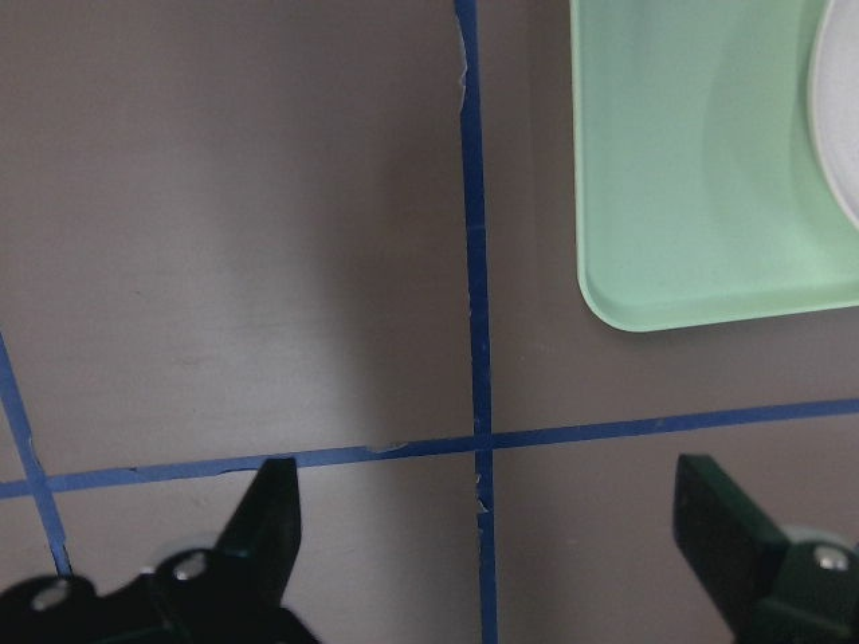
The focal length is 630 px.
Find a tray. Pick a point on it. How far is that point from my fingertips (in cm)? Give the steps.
Where the fingertips would meet: at (485, 472), depth ~ 15.9 cm
Tray: at (712, 222), depth ~ 32.1 cm
Ahead = object depth - fingertip depth = 32.1 - 15.9 = 16.2 cm
Right of the fingertips ~ 12.7 cm
Down from the fingertips ~ -8.9 cm
Straight-line distance = sqrt(ahead**2 + right**2 + down**2) = sqrt(16.2**2 + 12.7**2 + (-8.9)**2) = 22.4 cm
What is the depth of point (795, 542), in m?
0.111
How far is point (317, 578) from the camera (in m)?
0.368
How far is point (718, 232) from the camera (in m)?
0.323
